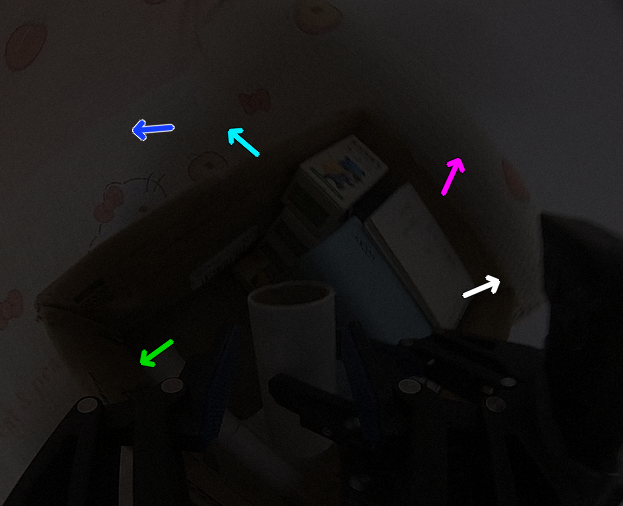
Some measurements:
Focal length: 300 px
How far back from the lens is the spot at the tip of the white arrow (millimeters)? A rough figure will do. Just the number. 254
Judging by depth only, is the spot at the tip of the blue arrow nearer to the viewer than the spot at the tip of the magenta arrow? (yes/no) no
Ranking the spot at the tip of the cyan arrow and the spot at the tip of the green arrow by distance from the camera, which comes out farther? spot at the tip of the cyan arrow
